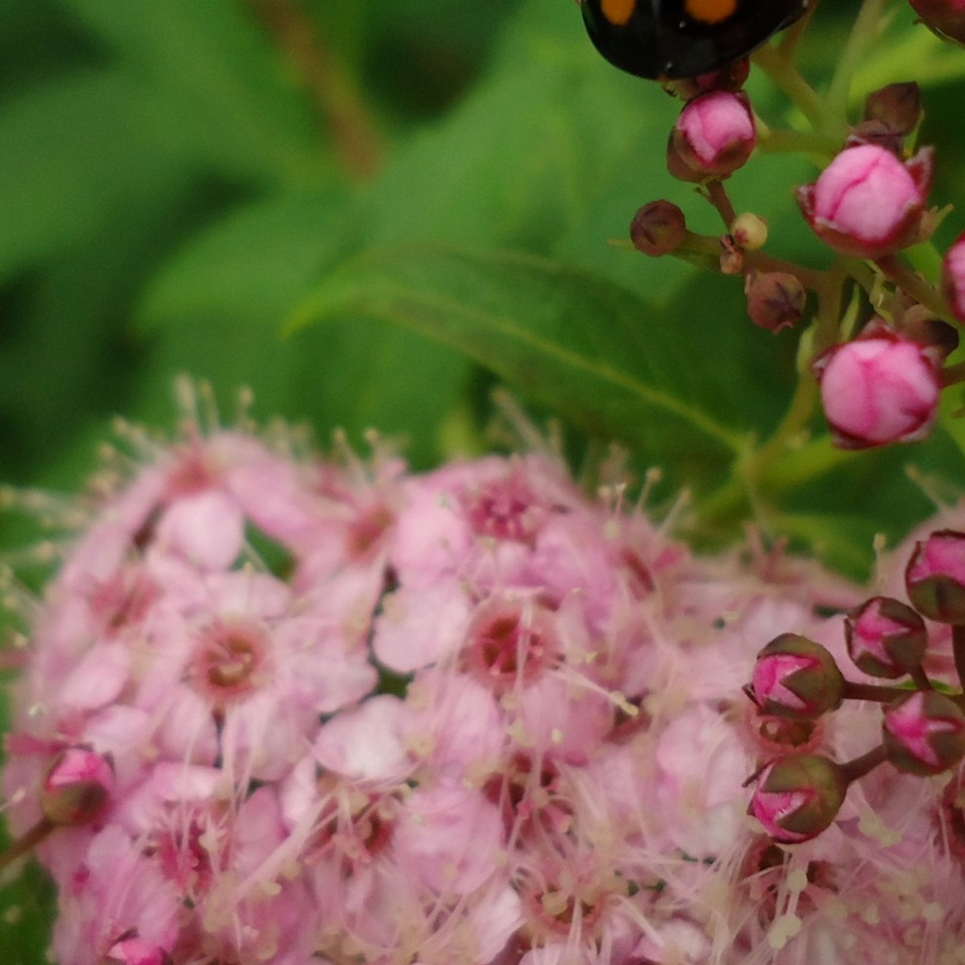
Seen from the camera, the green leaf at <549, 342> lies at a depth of 2.0 in.
